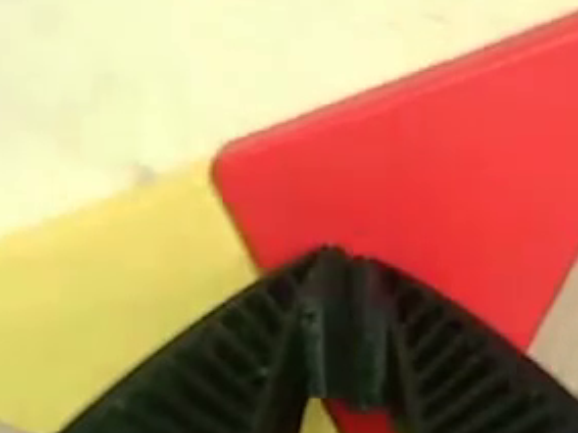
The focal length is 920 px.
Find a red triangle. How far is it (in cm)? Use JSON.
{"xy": [470, 174], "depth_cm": 11.6}
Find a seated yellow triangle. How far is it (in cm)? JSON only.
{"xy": [15, 329], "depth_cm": 12.6}
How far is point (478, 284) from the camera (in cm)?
12.1
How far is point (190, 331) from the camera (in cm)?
10.2
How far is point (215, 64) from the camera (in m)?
0.121
